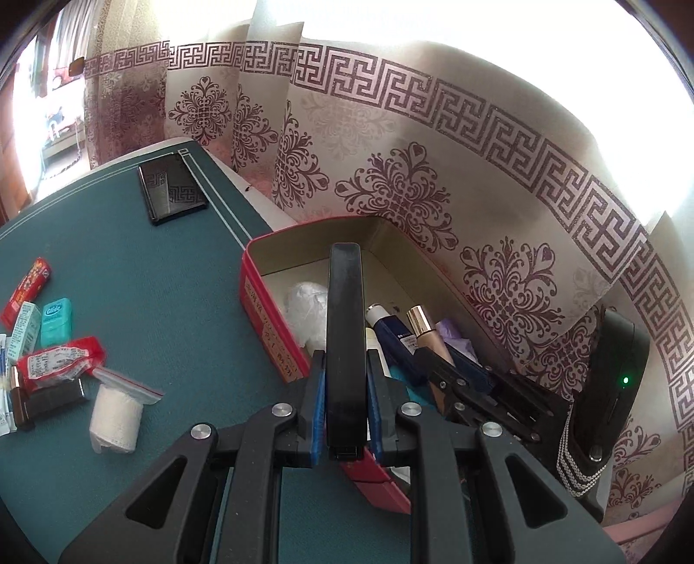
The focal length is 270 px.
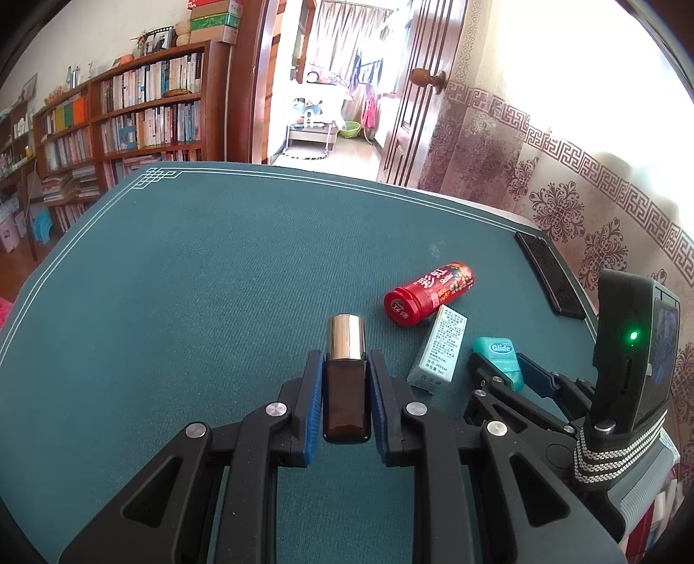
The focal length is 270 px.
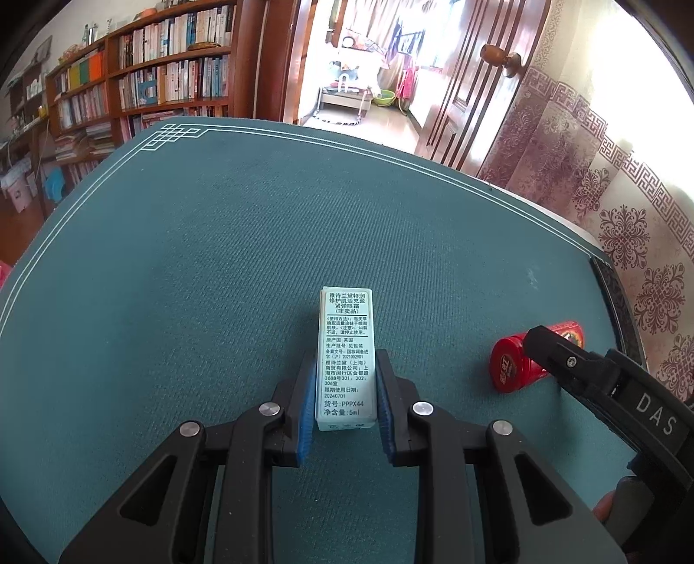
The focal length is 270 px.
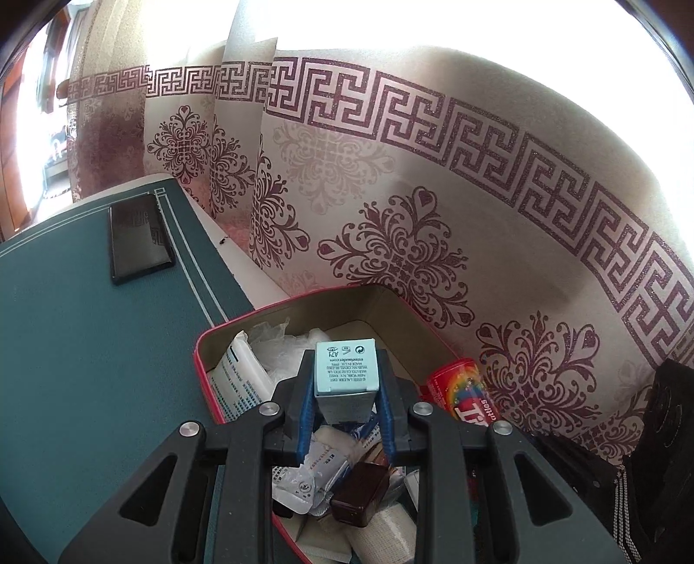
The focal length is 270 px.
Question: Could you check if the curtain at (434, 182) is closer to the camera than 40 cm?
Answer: yep

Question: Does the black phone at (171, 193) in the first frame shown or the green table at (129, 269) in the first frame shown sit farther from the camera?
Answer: the black phone

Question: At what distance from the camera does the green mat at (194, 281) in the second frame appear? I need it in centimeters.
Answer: 20.5 cm

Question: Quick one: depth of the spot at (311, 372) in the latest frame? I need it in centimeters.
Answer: 10.0 cm

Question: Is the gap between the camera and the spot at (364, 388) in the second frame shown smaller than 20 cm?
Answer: yep

